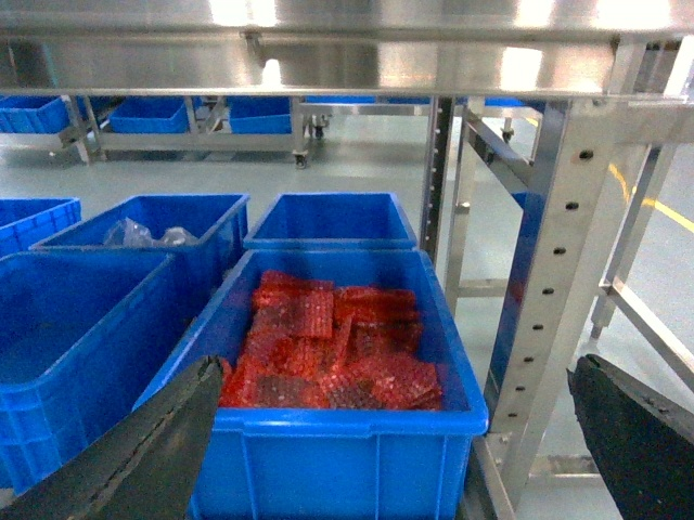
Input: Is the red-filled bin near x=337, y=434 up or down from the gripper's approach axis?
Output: Move the gripper down.
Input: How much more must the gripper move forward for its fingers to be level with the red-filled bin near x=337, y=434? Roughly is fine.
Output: It's 20 centimetres.
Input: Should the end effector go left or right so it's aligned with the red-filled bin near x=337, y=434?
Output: Looks like left.
